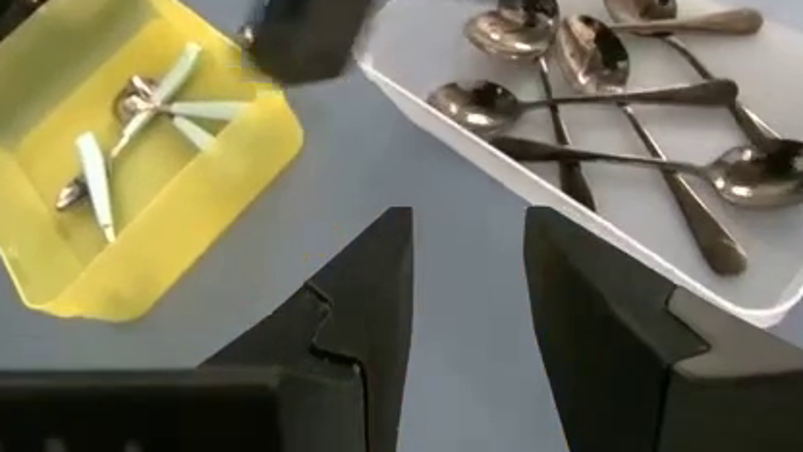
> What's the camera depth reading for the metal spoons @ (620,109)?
~36.0 centimetres
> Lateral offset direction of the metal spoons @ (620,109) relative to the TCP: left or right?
right
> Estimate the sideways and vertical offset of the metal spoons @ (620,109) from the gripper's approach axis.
right: 10.1 centimetres and down: 5.5 centimetres
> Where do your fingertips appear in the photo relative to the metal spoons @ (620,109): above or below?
below
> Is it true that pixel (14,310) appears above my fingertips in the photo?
no
